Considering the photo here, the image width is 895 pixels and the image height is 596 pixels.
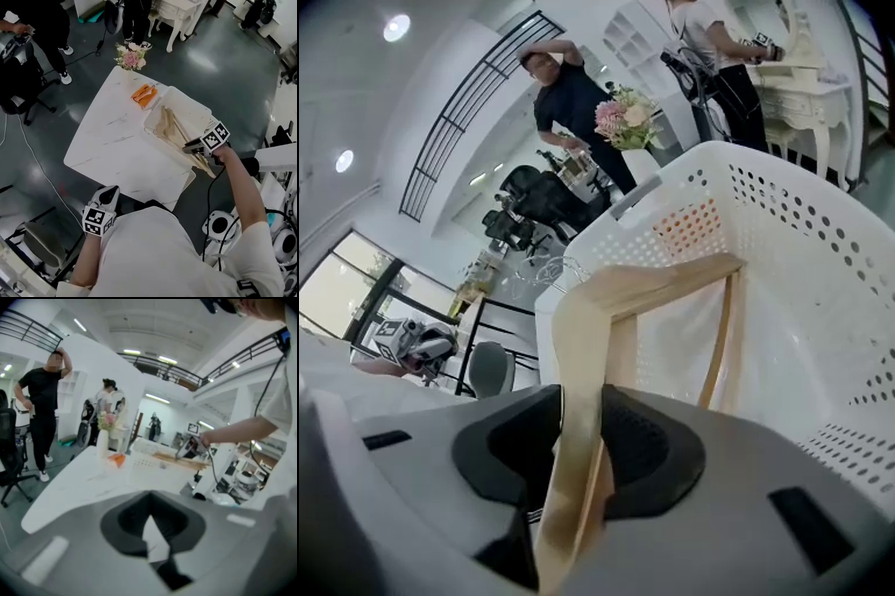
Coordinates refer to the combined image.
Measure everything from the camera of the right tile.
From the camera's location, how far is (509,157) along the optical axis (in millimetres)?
4017

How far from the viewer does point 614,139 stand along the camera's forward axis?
30.8cm

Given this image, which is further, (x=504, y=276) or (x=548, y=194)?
(x=504, y=276)

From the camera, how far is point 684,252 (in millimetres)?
277

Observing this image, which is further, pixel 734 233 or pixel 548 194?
pixel 548 194

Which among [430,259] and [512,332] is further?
[430,259]

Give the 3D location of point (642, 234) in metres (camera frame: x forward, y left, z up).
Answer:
(0.248, -0.068, 0.093)

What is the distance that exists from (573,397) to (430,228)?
6.349 m

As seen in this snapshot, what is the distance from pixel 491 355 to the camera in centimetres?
97.1

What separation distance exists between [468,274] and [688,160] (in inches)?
217.05

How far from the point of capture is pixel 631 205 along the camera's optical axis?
21.8 centimetres

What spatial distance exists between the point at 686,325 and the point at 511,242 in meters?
2.939

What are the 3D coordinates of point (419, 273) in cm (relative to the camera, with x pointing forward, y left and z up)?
(341.5, 477.3, 70.5)

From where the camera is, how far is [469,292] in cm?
394.5

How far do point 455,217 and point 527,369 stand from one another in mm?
5870

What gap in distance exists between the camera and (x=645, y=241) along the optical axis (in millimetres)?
256

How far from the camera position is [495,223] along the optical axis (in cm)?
227.4

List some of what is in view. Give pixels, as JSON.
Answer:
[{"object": "pale wooden clothes hanger", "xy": [585, 351]}]
